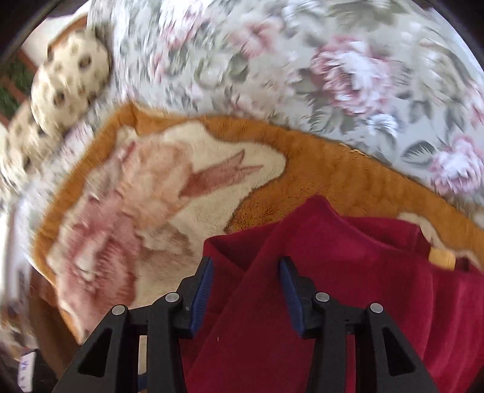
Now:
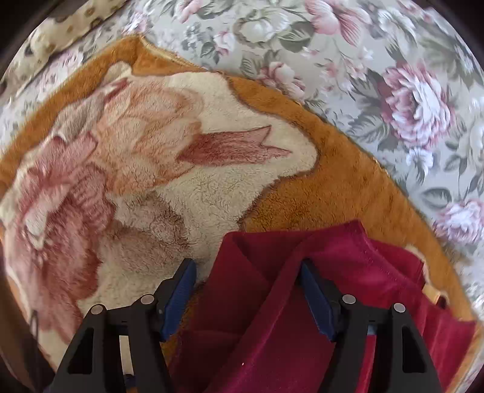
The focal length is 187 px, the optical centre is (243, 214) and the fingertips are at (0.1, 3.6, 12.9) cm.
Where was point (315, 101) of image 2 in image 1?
[275, 115]
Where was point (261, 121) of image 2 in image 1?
[235, 148]
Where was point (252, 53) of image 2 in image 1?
[216, 95]
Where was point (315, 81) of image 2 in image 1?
[268, 99]
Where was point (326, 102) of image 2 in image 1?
[283, 112]
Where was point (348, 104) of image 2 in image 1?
[299, 107]
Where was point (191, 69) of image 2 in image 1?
[178, 122]
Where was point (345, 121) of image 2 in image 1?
[304, 122]
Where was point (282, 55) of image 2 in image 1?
[236, 88]
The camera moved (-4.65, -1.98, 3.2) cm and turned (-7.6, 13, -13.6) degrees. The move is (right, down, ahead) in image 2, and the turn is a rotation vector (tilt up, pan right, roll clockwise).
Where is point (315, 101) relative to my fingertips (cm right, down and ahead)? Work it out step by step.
Match in image 1: (275, 115)
Lens distortion: too large to triangulate
Estimated depth: about 15.5 cm
Right of the camera: about 7.3 cm
Down from the camera: about -11.5 cm
From the fingertips = (right, down, depth) - fingertips = (7.3, -11.5, 15.5) - (0.1, 3.6, 12.9) = (7.2, -15.1, 2.6) cm
If I closed now, would that point be between the fingertips? no
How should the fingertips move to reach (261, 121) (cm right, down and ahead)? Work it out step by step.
Match in image 1: (235, 148)
Lens distortion: small
Corrected for the turn = (235, 148) rotated by (7.6, -13, 13.6) degrees = (210, 111)
Shift in x = 210 - 261 = -51 px
Pixels from centre = 210 - 243 = -33 px
Depth = (focal length * move right - pixels from centre * move ahead) / shift = (187 * (-4.65) - (-33) * 3.2) / (-51) = (-869.55 - (-105.6)) / (-51) = -763.95 / (-51) = 15.0 cm
Right of the camera: about 1.6 cm
Down from the camera: about -8.2 cm
From the fingertips = (right, down, depth) - fingertips = (1.6, -8.2, 15.0) - (0.1, 3.6, 12.9) = (1.5, -11.8, 2.1) cm
If I closed now, would that point be between the fingertips? no
